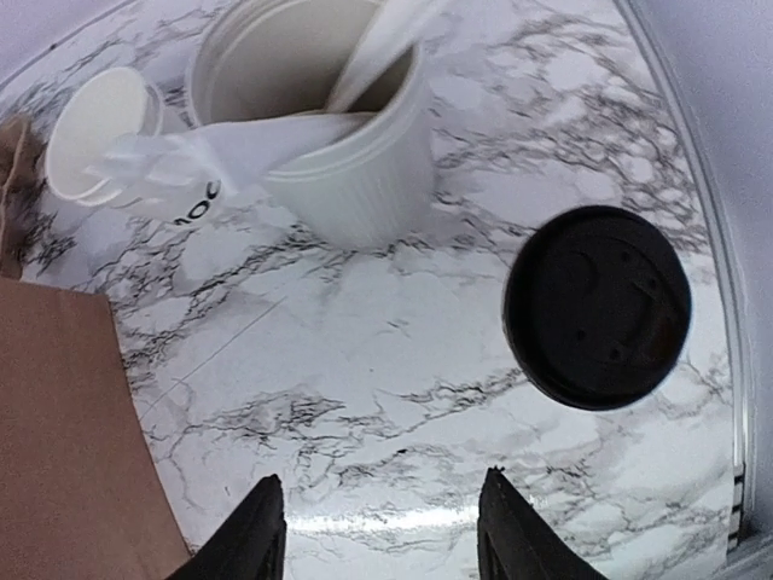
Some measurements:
teleop check: sideways distance from claw to the black lid (centimeters)? Answer in a sentence.
Answer:
The TCP must translate sideways to align with the black lid, by 8.8 cm right.
How far in front of the tool tip does the black lid sit along the gripper's pointing direction, ignoring sideways offset (centimeters)? Answer in a sentence.
Answer:
Only counting the approach direction, the black lid is forward of the fingertip plane by 6.9 cm.
How far vertically does the black lid sit from the gripper's forward line, in the gripper's own frame (centimeters)? Answer in a sentence.
Answer:
In the gripper frame, the vertical correction needed to align with the black lid is 1.6 cm up.
